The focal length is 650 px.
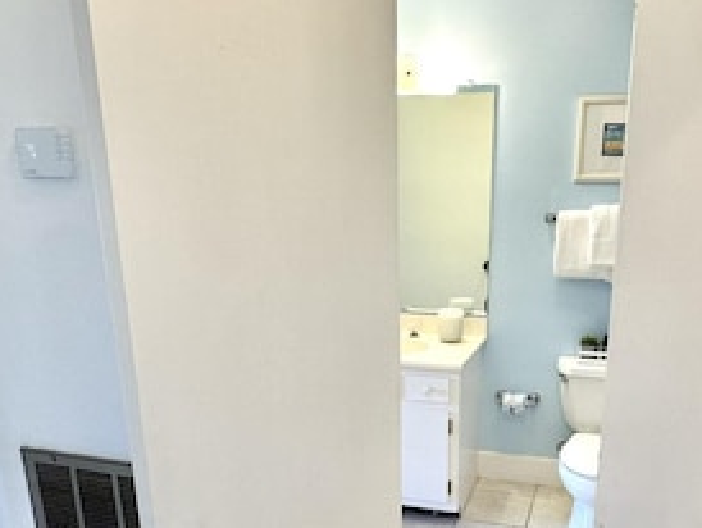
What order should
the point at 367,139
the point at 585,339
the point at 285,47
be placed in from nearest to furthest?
the point at 285,47 → the point at 367,139 → the point at 585,339

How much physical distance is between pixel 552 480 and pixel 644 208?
228 centimetres

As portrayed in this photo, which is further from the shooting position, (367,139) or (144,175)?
(367,139)

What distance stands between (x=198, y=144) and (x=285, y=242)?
0.25 meters

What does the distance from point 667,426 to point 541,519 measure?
190cm

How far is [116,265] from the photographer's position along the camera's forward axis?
3.12 feet

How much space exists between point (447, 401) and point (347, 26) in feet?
5.32

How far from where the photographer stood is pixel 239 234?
1137 mm

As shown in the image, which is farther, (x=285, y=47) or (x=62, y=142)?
(x=62, y=142)

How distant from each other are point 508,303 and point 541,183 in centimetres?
53

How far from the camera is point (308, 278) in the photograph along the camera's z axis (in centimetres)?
130

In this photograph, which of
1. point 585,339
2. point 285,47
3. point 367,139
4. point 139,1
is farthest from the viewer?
point 585,339

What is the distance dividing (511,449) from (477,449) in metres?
0.16

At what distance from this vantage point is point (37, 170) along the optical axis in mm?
1483

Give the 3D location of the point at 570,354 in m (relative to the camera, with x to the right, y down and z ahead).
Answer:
(0.98, 0.41, 2.77)

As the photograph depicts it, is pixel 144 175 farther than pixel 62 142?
No

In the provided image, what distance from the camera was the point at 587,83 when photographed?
2.67 meters

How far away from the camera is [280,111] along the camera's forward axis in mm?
1209

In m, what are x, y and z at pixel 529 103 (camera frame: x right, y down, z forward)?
(0.76, -0.64, 2.77)

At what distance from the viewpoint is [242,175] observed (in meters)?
1.13

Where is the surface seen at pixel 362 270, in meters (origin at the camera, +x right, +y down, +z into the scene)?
(0.04, 0.03, 1.47)

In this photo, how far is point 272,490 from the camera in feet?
3.98

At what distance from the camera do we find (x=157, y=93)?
995 mm
